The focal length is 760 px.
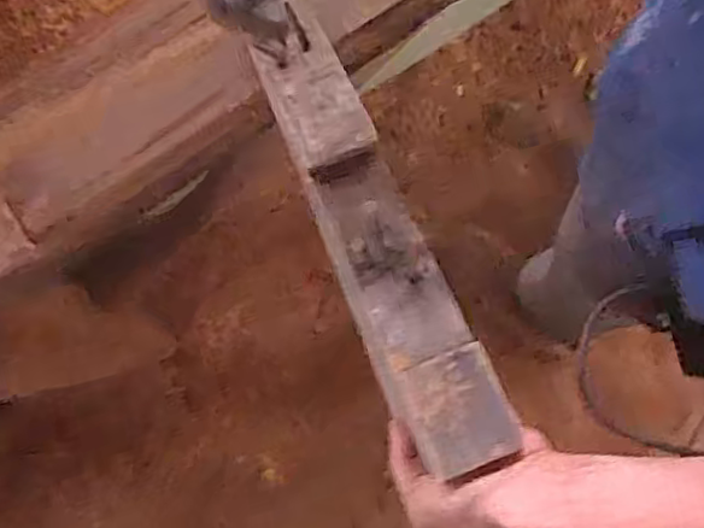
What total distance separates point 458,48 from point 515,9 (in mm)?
111

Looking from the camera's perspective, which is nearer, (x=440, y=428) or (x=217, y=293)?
(x=440, y=428)

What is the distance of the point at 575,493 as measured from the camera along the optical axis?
16.30 inches

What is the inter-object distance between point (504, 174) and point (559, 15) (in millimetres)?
283

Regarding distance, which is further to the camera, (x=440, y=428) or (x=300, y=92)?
(x=300, y=92)

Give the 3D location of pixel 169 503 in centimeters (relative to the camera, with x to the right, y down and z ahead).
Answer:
(-29.3, 38.6, 125.9)

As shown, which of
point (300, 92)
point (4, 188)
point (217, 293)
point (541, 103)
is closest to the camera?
point (300, 92)

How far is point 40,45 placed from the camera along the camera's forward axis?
864 millimetres

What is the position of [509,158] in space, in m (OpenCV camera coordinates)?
(0.280, -0.188, 1.334)

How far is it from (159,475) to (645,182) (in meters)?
1.02

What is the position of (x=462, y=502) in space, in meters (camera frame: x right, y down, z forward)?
(0.065, 0.138, 0.445)

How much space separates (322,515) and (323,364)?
242 mm

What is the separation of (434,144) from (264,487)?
640 mm

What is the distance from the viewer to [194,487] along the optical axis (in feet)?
4.15

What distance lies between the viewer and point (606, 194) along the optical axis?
1.580ft

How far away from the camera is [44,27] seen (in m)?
0.86

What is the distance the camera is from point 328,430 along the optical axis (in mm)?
1318

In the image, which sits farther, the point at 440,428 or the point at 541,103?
the point at 541,103

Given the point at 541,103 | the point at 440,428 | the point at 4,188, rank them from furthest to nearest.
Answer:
the point at 541,103 > the point at 4,188 > the point at 440,428

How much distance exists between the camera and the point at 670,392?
1.25 meters

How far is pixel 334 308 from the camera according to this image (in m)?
1.29

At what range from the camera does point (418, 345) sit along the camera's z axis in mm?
471

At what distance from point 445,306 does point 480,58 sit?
875 mm
